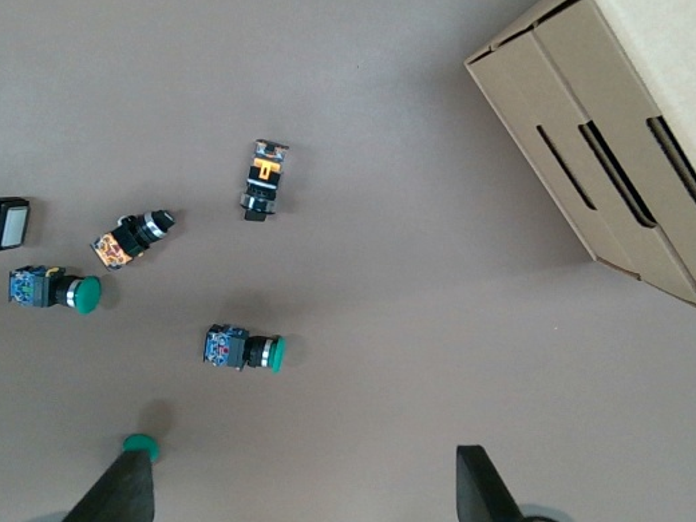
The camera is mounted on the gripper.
viewer distance to the cardboard box @ (657, 118) (cm) ... 26.9
farther from camera (the point at (525, 521) vs the green push button @ (242, 348)) ... green push button @ (242, 348)
distance the cardboard box @ (657, 118) to the green push button @ (242, 348) (cm) ... 40.0
camera depth of the point at (486, 331) (cm) ... 55.2
the point at (135, 501) camera distance (cm) ... 13.6
the point at (249, 180)/the point at (202, 486) farther from lens ... point at (202, 486)
